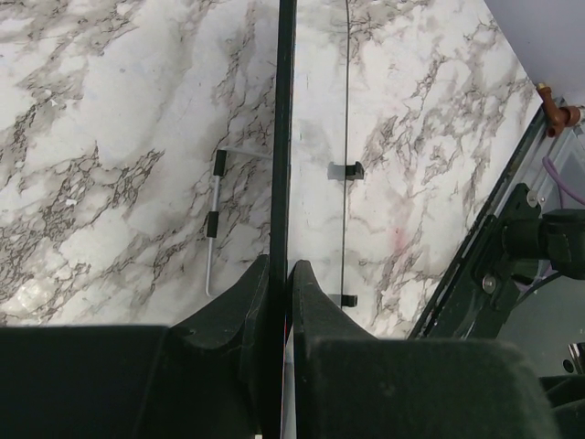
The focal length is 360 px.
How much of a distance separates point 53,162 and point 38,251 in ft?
0.249

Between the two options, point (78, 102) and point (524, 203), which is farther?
point (524, 203)

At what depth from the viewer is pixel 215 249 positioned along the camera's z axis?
1.193ft

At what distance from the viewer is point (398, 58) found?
48.8 centimetres

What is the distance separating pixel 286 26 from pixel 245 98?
0.895 ft

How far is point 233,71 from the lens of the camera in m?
0.380

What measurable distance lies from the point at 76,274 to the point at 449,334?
0.474m

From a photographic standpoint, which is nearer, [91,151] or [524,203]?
[91,151]

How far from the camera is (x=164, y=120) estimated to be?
0.346 meters

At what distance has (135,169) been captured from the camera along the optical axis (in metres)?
0.333

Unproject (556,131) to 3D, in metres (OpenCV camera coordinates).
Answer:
(0.464, -0.164, 0.629)

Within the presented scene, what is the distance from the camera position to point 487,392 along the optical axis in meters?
0.031

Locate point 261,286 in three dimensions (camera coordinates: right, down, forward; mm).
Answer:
(-10, 20, 113)

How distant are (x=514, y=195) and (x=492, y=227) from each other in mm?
79

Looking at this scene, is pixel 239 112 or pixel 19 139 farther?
pixel 239 112

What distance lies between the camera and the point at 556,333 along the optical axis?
24.77 inches

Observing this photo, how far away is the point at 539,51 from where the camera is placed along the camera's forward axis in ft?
2.009

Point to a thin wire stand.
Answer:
(212, 229)
